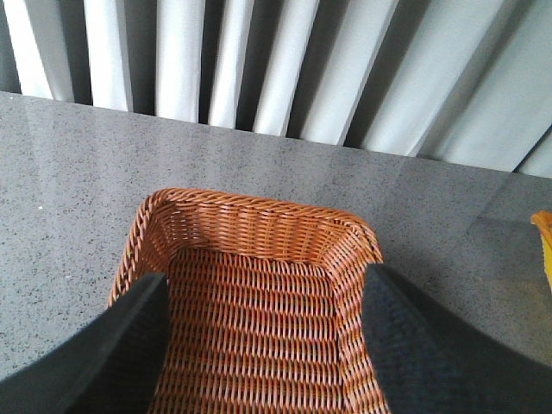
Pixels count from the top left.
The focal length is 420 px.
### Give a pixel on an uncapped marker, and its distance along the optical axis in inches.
I'd need a view that shows the uncapped marker, and this one doesn't.

